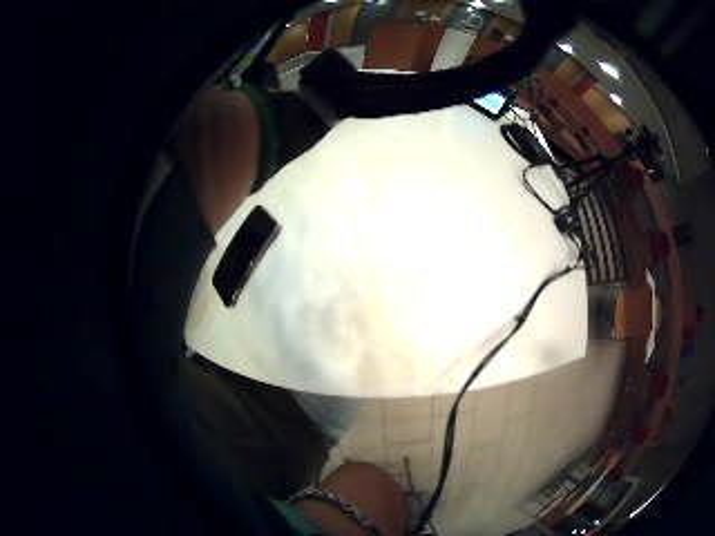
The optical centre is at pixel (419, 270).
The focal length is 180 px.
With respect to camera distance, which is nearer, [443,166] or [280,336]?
[280,336]

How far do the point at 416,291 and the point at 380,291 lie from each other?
1.74 inches

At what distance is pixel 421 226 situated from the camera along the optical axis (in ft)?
0.799

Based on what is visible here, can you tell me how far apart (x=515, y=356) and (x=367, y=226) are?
291 millimetres

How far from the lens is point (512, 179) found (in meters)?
0.302

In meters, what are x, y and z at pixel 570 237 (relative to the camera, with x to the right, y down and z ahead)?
(0.317, -0.068, 0.292)

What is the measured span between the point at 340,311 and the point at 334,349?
4.9cm

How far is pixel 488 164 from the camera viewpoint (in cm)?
29.6

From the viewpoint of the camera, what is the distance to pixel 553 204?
326 mm

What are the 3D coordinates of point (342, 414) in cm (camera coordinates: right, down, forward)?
(-18.4, 34.8, 32.5)

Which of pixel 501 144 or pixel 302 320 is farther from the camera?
pixel 501 144

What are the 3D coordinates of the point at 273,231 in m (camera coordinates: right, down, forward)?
(-0.188, -0.050, 0.184)

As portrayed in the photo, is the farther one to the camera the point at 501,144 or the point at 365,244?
the point at 501,144

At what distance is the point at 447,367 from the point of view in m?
0.219

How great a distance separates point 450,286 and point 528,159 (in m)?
0.366

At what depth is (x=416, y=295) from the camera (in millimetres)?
226

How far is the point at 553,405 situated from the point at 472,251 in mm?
1578

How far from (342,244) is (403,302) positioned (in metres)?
0.106

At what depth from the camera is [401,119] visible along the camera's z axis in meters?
0.281

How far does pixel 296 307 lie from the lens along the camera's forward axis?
0.627ft

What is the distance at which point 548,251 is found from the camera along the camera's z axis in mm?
288
